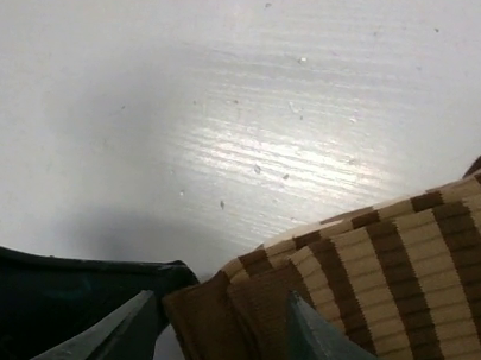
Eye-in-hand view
Would you be wrong to say the striped cloth @ (467, 280) is in neither the centre nor the right of the picture?
Yes.
Suppose two grippers wait at opposite side edges of the image. Which one, right or left, has the longer reach to the striped cloth @ (467, 280)?
Left.
